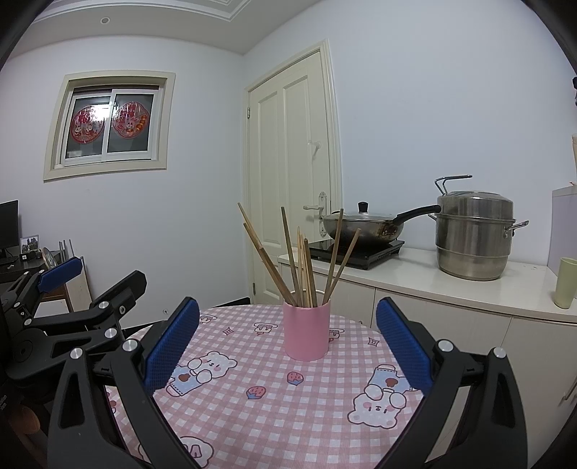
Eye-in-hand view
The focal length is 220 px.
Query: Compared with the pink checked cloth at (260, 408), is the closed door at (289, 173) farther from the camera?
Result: yes
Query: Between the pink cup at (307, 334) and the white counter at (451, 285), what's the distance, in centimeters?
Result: 39.8
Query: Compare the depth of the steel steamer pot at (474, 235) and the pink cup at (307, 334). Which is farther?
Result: steel steamer pot
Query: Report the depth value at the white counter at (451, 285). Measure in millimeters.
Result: 440
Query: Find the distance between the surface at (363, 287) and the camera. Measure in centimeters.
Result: 56.4
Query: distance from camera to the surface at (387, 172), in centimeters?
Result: 94.5
